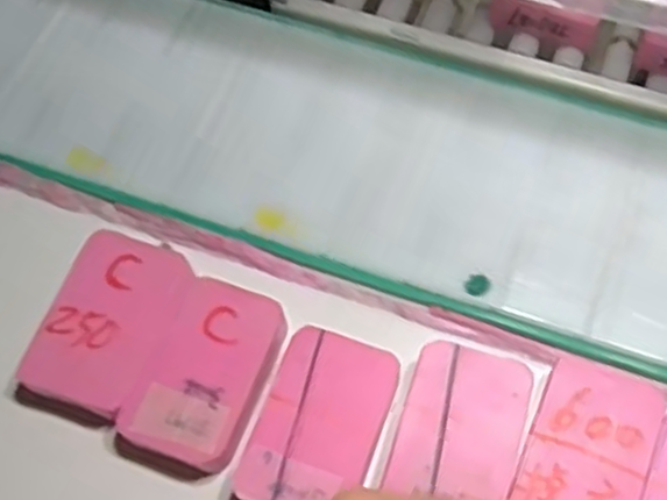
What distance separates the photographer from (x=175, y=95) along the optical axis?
15.82 inches

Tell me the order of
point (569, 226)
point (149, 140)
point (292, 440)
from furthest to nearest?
point (149, 140) → point (569, 226) → point (292, 440)

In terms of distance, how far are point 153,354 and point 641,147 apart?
0.23m

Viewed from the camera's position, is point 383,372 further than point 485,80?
No

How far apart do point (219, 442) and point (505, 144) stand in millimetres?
179

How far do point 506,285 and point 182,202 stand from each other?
15.1 cm

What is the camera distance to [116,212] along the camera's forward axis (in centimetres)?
38.3

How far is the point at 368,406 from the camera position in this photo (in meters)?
0.32

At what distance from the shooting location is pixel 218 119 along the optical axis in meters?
0.40

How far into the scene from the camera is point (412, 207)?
14.34 inches

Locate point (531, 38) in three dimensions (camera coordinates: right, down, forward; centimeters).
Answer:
(9.9, -10.5, 40.8)

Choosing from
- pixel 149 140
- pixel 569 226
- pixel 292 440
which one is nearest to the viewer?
pixel 292 440

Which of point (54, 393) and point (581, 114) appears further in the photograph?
point (581, 114)

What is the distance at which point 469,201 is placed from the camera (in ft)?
1.18

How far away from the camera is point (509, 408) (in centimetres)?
31.2

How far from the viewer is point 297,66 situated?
1.327 feet

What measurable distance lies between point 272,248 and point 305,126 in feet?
0.21

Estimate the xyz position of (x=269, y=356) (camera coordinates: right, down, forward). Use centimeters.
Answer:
(-2.5, 4.3, 33.4)

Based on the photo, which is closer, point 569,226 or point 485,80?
point 569,226

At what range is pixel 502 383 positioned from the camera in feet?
1.04

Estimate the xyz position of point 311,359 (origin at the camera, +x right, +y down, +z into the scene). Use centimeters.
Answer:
(-0.9, 4.3, 32.8)

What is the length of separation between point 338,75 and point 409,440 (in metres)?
0.18

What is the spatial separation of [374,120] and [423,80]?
3.2cm
